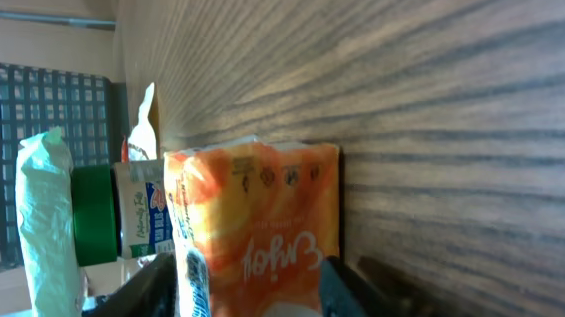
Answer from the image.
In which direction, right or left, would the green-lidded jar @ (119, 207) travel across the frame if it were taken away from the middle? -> Left
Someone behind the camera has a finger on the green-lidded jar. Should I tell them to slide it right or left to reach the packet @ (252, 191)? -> Right
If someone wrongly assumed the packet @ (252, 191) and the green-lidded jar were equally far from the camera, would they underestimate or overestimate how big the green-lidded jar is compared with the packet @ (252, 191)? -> Underestimate
